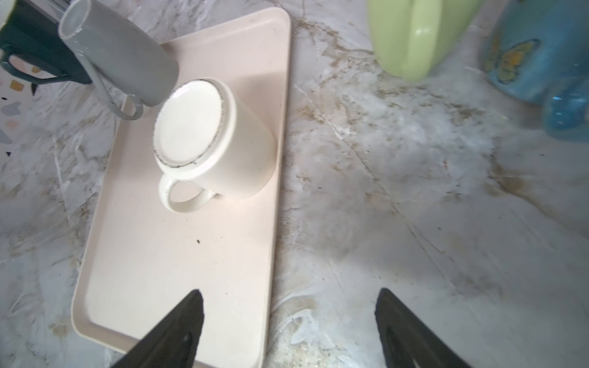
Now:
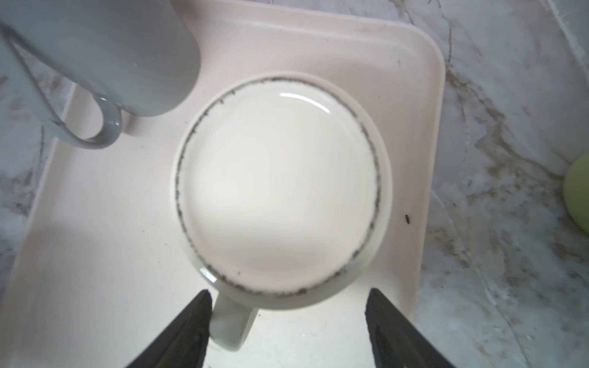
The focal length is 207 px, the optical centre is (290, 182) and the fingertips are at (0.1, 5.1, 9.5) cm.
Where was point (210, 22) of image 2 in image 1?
[183, 50]
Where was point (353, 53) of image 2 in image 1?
[249, 35]
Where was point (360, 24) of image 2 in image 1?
[248, 19]
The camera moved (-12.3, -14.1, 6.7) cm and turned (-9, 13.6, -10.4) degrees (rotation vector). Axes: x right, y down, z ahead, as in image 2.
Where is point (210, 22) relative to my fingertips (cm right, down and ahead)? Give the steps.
Same point in image 1: (183, 50)
Lens distortion: small
Without the rotation = (183, 50) rotated by (9, -13.6, 10.4) degrees = (127, -61)
Disparity in x = 127 - 210 = -83 px
Pixels from centre = 127 - 290 = -163 px
Depth = (focal length * move right - pixels from centre * move ahead) / disparity = (207 * (-12.3) - (-163) * 6.7) / (-83) = (-2546.1 - (-1092.1)) / (-83) = -1454 / (-83) = 17.5 cm
Right of the camera ≈ -6.8 cm
Down from the camera ≈ -12.7 cm
From the fingertips = (right, down, depth) - fingertips = (-6.8, -12.7, 17.5) - (0.1, 5.1, 9.5) = (-6.9, -17.8, 8.0) cm
Between the fingers? no
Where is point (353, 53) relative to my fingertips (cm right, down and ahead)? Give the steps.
Same point in image 1: (249, 35)
Lens distortion: small
Without the rotation = (249, 35) rotated by (9, -13.6, 10.4) degrees = (222, -45)
Disparity in x = 222 - 353 = -131 px
Pixels from centre = 222 - 290 = -68 px
Depth = (focal length * move right - pixels from centre * move ahead) / disparity = (207 * (-12.3) - (-68) * 6.7) / (-131) = (-2546.1 - (-455.6)) / (-131) = -2090.5 / (-131) = 16.0 cm
Right of the camera ≈ 4.9 cm
Down from the camera ≈ -9.3 cm
From the fingertips = (right, down, depth) - fingertips = (4.9, -9.3, 16.0) - (0.1, 5.1, 9.5) = (4.8, -14.4, 6.5) cm
Between the fingers? no
